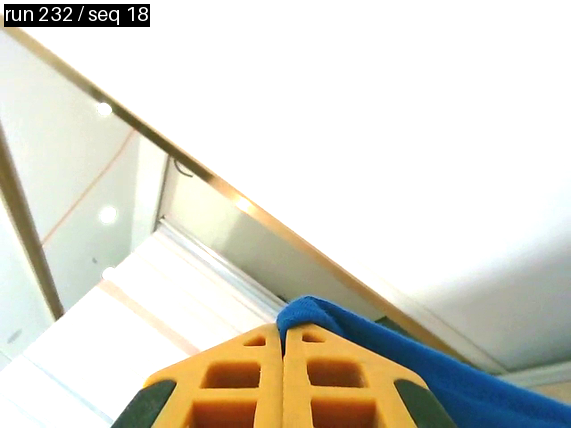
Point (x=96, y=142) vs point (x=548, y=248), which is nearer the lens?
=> Point (x=548, y=248).
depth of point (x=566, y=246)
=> 0.624 m.
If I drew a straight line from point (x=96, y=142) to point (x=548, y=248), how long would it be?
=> 2.498 m.
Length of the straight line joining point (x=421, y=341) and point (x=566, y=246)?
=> 0.486 m.
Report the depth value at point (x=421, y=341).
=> 0.984 m.
